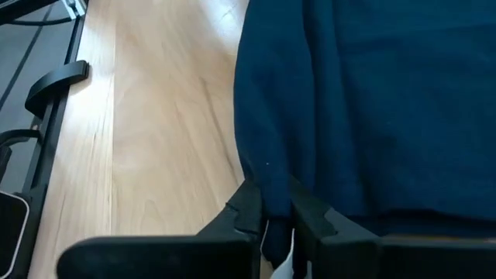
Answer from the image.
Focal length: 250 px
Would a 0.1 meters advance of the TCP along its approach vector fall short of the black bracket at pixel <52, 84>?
No
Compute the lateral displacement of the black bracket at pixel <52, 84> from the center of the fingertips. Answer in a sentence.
To line the gripper up with the black bracket at pixel <52, 84>, it needs to move 14.4 centimeters left.
